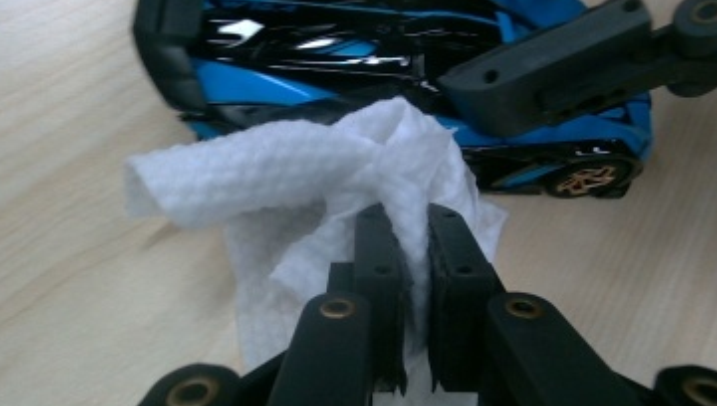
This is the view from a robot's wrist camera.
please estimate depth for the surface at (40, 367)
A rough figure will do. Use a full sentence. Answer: Seen from the camera, the surface at (40, 367) lies at a depth of 92 mm.
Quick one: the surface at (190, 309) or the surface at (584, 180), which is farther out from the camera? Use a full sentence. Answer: Of the surface at (584, 180) and the surface at (190, 309), the camera is farther from the surface at (584, 180).
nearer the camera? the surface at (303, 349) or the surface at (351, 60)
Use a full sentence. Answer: In the depth comparison of the surface at (303, 349) and the surface at (351, 60), the closer one is the surface at (303, 349).
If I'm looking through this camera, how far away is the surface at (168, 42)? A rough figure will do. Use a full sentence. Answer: Seen from the camera, the surface at (168, 42) lies at a depth of 96 mm.
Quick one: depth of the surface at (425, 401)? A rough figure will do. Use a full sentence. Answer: The surface at (425, 401) appears at a camera distance of 86 mm.
